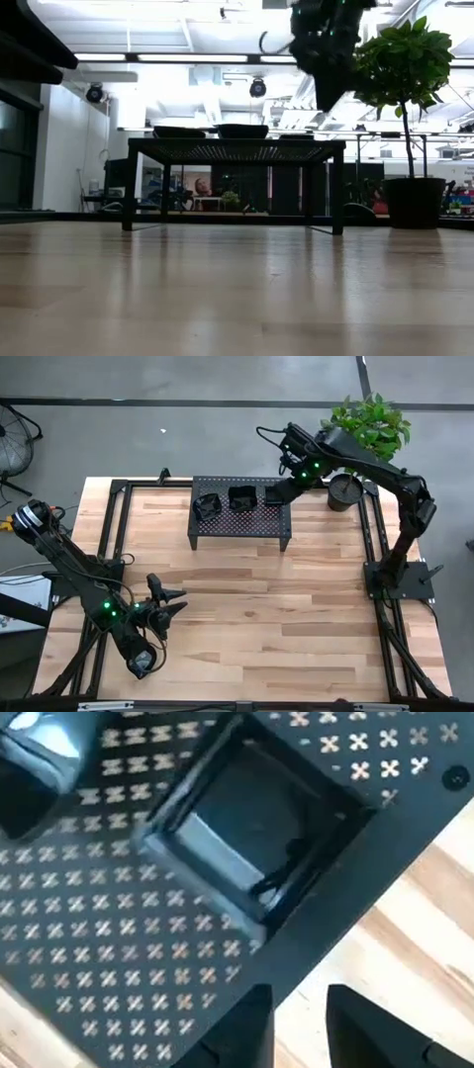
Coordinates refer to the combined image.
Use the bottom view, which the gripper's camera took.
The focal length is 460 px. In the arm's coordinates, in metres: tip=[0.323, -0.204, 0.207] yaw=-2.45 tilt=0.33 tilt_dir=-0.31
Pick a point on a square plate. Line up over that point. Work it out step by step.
Square plate: pixel (251, 822)
Spot straight below the gripper: (321, 952)
Offset right in the image ≈ -0.027 m
Offset up in the image ≈ 0.051 m
Image right, in the arm's axes = (cos(yaw), sin(yaw)) = (cos(-2.45), sin(-2.45)) = (-0.770, -0.638)
Image up, in the arm's axes = (-sin(yaw), cos(yaw)) = (0.638, -0.770)
Move = offset right * image right + offset up * image up = -0.027 * (-0.770, -0.638) + 0.051 * (0.638, -0.770) = (0.053, -0.022) m
New position = tip + move = (0.323, -0.204) + (0.053, -0.022) = (0.376, -0.226) m
Length of the move = sqrt(0.053^2 + (-0.022)^2) = 0.057 m
Lined up already (within 0.02 m)? 0.057 >= 0.02, so no
